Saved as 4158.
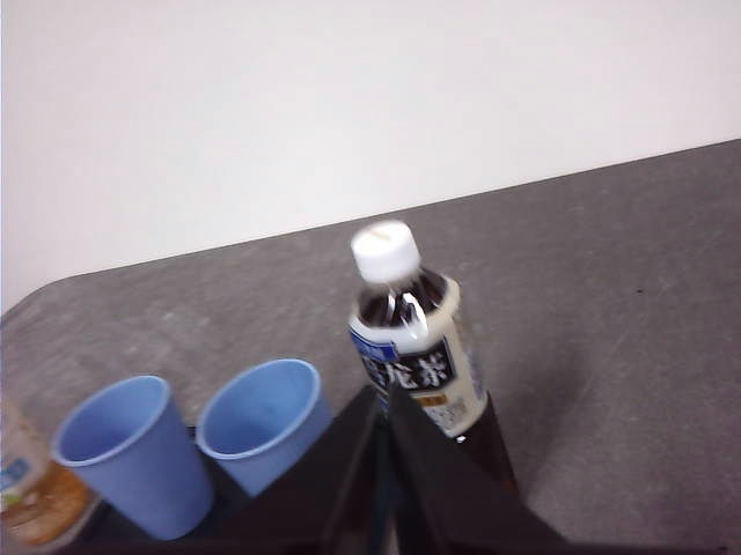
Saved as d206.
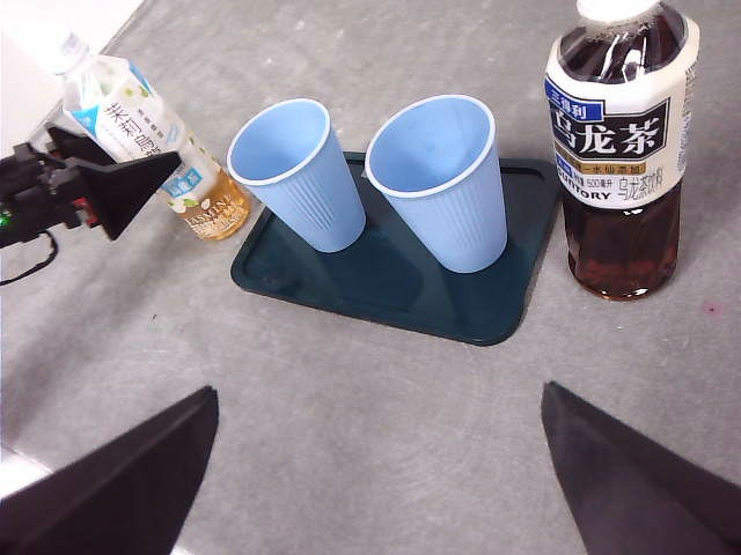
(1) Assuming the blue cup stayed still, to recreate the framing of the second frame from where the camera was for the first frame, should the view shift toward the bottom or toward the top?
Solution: toward the bottom
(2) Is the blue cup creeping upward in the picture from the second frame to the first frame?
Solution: no
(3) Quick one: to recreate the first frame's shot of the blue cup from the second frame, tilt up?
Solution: yes
